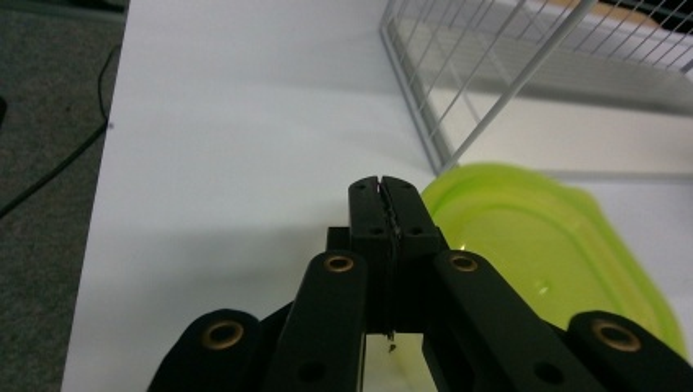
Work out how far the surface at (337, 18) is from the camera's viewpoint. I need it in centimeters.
29.3 cm
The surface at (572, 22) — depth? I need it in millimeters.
139 mm
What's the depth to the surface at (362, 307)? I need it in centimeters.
6.1 cm
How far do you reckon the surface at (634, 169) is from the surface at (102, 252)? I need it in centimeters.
35.6 cm
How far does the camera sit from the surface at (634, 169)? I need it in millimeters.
277 mm
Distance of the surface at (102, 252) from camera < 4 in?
no
